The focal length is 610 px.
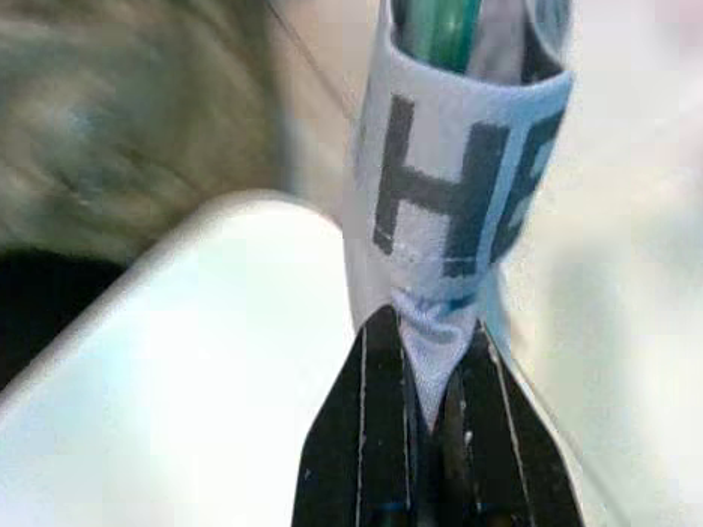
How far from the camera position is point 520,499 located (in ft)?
0.225

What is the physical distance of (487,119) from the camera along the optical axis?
0.070 meters

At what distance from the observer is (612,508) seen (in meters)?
1.065

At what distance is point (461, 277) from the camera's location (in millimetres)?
88

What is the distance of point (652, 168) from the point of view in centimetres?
86.3

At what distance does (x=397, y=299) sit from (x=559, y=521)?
35mm

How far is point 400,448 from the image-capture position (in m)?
0.075

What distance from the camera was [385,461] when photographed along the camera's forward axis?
2.92 inches

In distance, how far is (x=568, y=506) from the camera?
7.0 cm

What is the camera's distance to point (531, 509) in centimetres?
6.7

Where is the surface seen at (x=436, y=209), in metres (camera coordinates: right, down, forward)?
(0.011, -0.007, 0.081)

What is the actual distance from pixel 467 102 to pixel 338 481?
0.047m

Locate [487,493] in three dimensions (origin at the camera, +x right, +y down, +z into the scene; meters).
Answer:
(0.015, 0.026, 0.070)

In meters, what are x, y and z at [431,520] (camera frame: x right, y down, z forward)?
(0.010, 0.032, 0.076)
